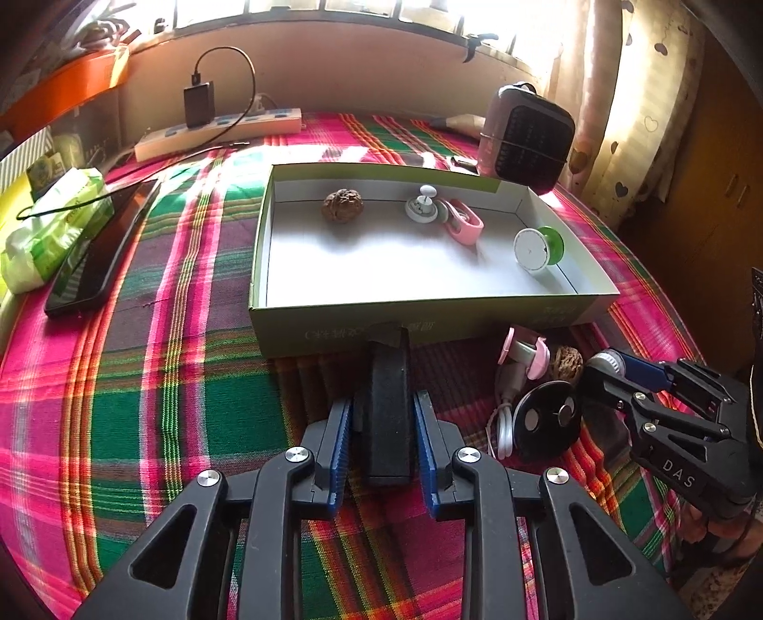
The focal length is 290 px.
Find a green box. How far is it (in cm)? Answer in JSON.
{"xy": [429, 329], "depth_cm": 14.2}
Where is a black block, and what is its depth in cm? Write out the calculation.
Pixel: (387, 406)
Edge pixels: (354, 407), (412, 404)
Size in the image = sqrt((412 - 354)**2 + (407 - 404)**2) = 58 px
Physical size ~ 2.3 cm
Depth = focal length * physical size / size in the image = 290 * 2.3 / 58 = 11.5 cm
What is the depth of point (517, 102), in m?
0.228
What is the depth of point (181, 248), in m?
0.172
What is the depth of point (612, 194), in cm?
65.1
